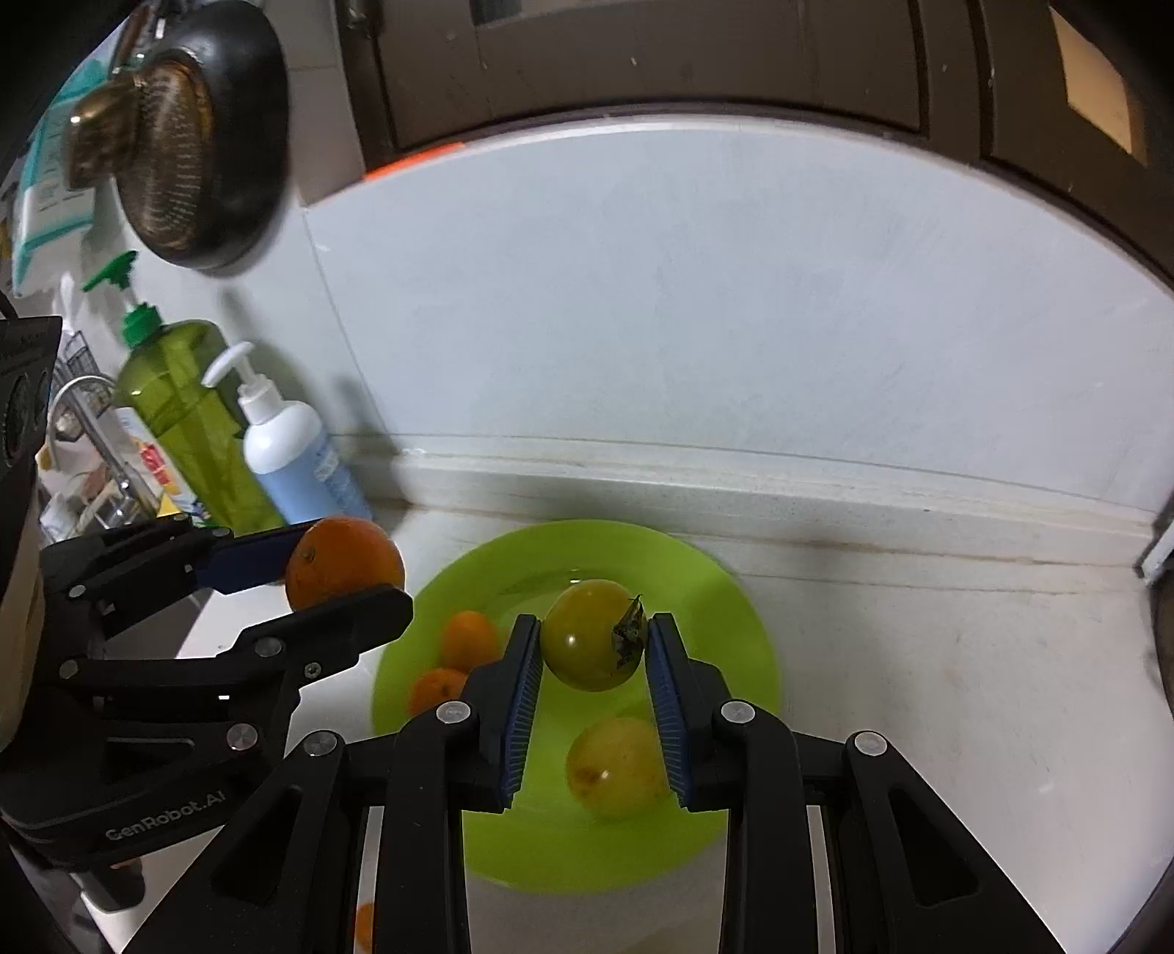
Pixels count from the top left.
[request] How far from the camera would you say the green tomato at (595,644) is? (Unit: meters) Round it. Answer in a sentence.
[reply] The green tomato at (595,644) has a depth from the camera of 0.11 m.
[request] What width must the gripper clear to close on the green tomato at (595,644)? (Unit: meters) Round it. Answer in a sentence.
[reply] The span of the green tomato at (595,644) from edge to edge is 0.03 m.
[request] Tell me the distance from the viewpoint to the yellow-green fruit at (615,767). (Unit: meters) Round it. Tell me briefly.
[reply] The yellow-green fruit at (615,767) sits 0.16 m from the camera.
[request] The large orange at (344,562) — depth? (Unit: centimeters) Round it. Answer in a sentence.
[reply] The large orange at (344,562) is at a depth of 12 cm.
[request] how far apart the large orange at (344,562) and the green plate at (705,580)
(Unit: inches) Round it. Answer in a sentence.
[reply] The direct distance between the large orange at (344,562) and the green plate at (705,580) works out to 8 in.
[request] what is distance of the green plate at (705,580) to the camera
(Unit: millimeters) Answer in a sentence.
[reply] From where the picture was taken, the green plate at (705,580) is about 254 mm away.
